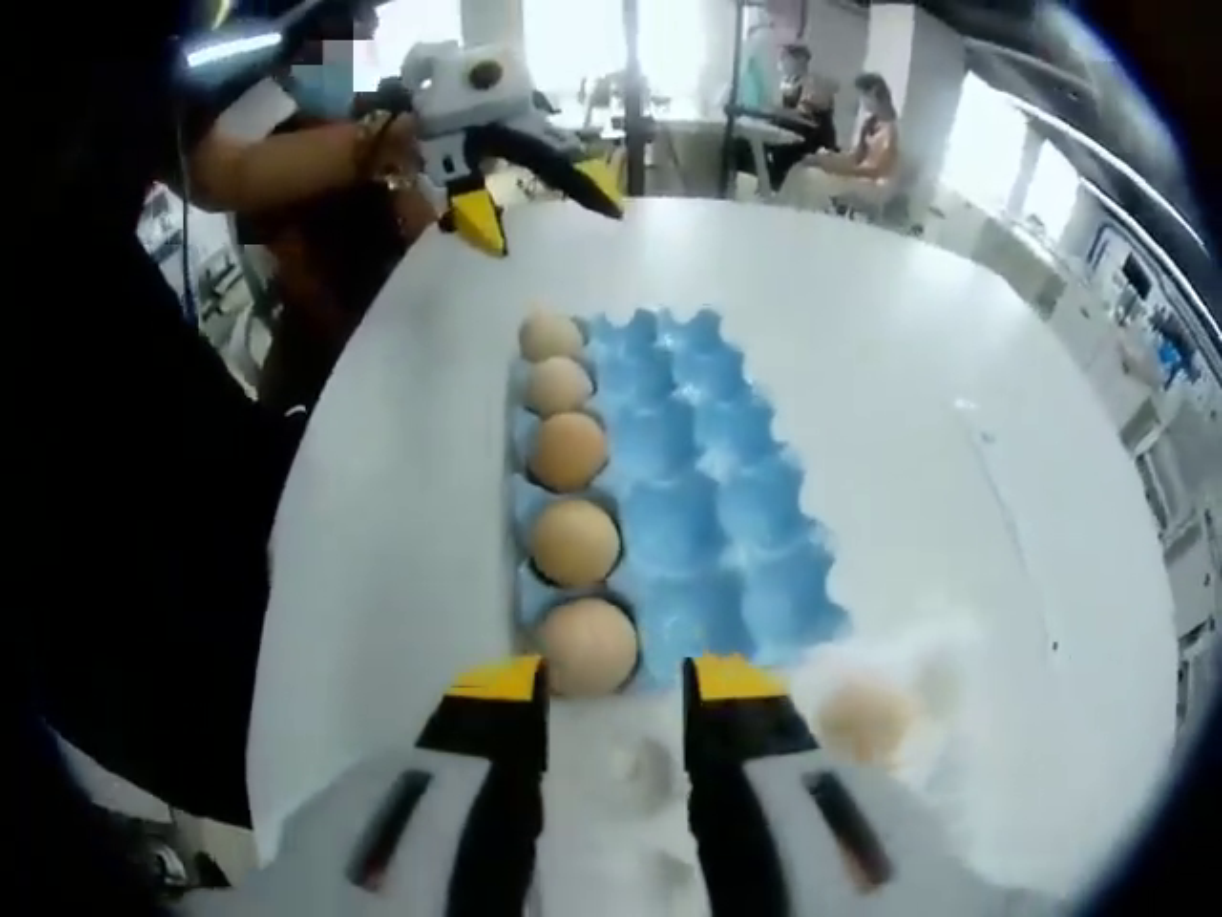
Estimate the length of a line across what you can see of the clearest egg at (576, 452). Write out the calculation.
Actual size ≈ 3.5 cm
Edges: (531, 452), (606, 452)
Size in pixels = 606 - 531 = 75 px
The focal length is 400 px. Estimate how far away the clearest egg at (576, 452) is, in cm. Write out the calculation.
Depth = focal length × actual size / size in pixels = 400 × 3.5 / 75 = 18.7 cm
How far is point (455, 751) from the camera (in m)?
0.061
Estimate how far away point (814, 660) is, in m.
0.143
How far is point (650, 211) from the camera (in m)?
0.470
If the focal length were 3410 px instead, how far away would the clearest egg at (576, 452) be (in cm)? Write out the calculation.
Depth = focal length × actual size / size in pixels = 3410 × 3.5 / 75 = 159.1 cm
